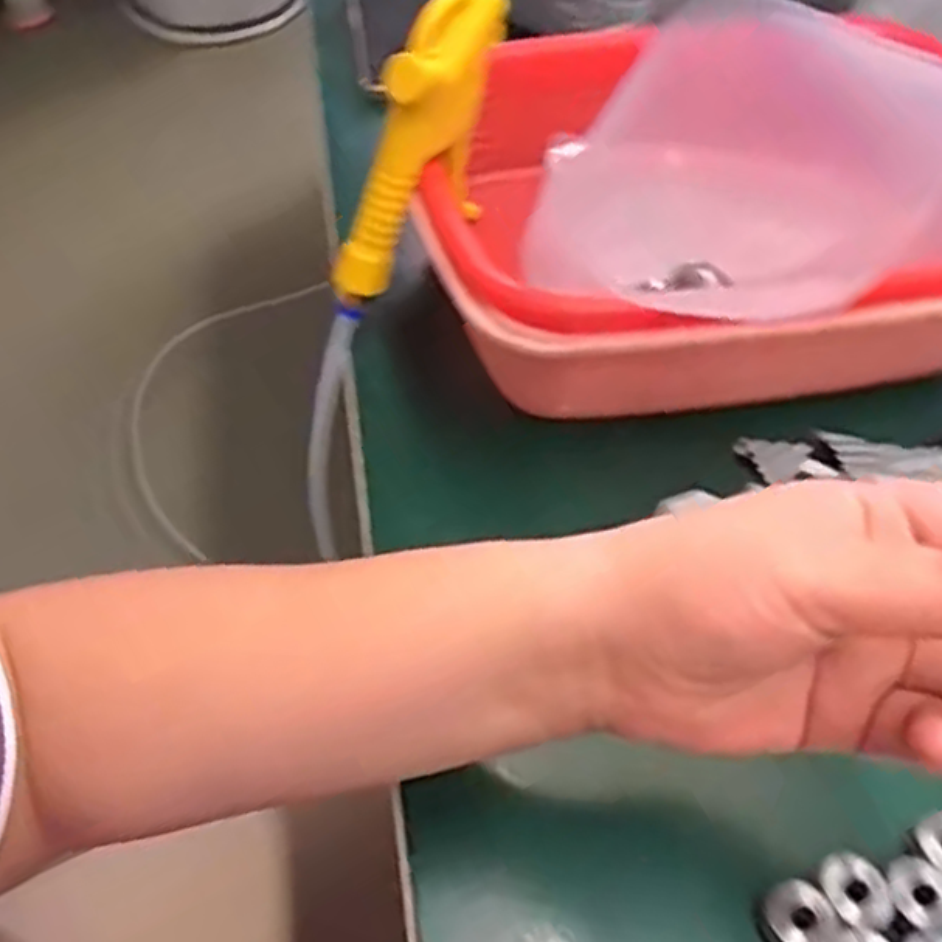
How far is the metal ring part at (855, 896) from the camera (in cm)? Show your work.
Endpoints: (833, 853), (884, 929)
Physical span ≈ 2.7 cm
Span in the image = √((884 − 833)² + (929 − 853)²) = 92 px
Focal length ≈ 970 px
Depth = focal length × physical span / span in the image = 970 × 2.7 / 92 = 28.5 cm
